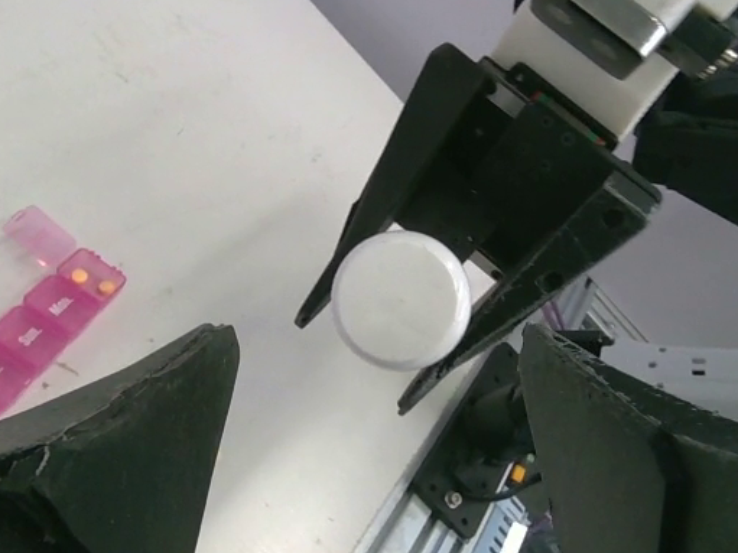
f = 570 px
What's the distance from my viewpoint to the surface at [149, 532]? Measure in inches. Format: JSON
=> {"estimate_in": 3.8}
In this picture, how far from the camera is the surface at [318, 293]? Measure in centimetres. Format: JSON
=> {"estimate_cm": 23.4}
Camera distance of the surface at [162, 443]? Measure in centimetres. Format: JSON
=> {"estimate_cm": 10.2}
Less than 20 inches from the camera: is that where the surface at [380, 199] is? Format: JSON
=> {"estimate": true}
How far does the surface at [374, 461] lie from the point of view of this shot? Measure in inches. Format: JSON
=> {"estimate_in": 18.2}
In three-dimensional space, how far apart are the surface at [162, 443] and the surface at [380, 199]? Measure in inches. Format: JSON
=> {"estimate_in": 5.7}
